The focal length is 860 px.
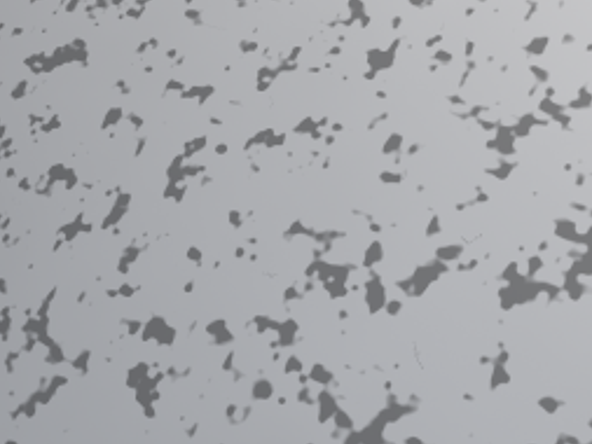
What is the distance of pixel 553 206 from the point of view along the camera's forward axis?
0.22 m

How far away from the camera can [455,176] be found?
0.24 meters

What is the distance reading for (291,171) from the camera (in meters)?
0.25

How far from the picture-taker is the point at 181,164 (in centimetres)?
26.8
